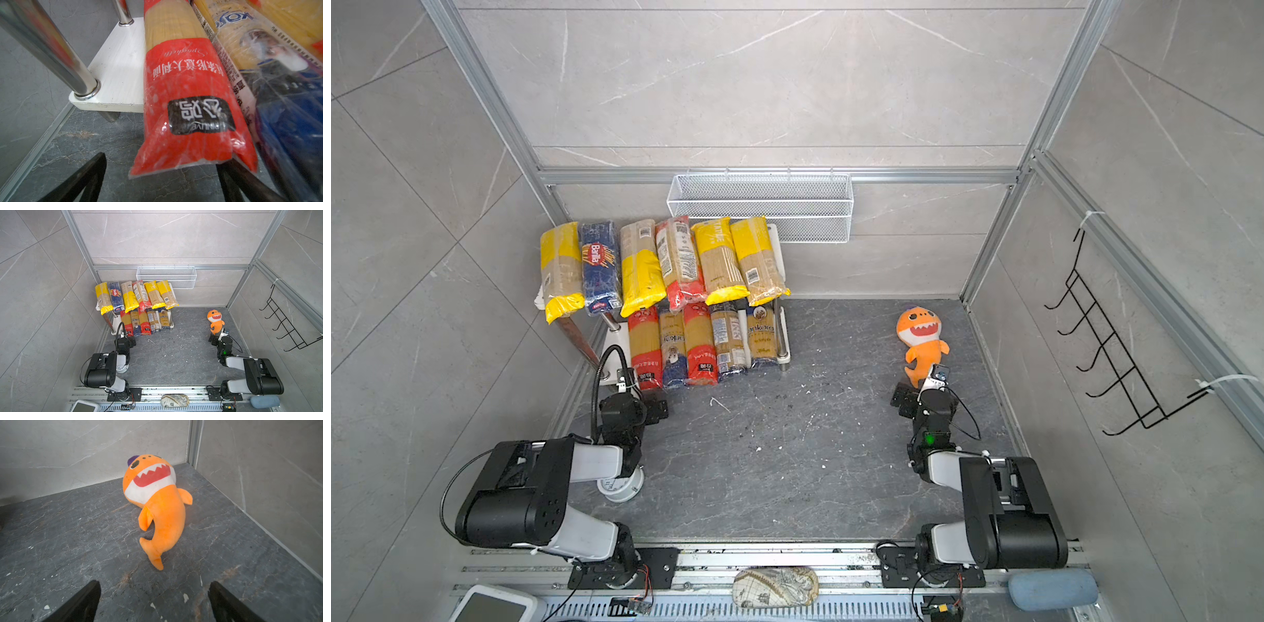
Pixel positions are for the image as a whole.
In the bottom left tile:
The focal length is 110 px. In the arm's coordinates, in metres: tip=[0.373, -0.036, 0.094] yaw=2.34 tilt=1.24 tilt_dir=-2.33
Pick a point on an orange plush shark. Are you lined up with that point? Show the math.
Orange plush shark: at (162, 503)
Going straight down, the gripper lands at: (159, 606)
Offset right in the image ~ 0.014 m
Offset up in the image ~ 0.132 m
Image right, in the arm's axes = (cos(yaw), sin(yaw)) = (cos(2.34), sin(2.34)) = (-0.696, 0.718)
Image up, in the arm's axes = (-sin(yaw), cos(yaw)) = (-0.718, -0.696)
Move = offset right * image right + offset up * image up = 0.014 * (-0.696, 0.718) + 0.132 * (-0.718, -0.696) = (-0.105, -0.082) m
New position = tip + move = (0.373, -0.036) + (-0.105, -0.082) = (0.268, -0.118) m
Distance to move = sqrt((-0.105)**2 + (-0.082)**2) = 0.133 m
Lined up (within 0.02 m)? 0.133 >= 0.02, so no
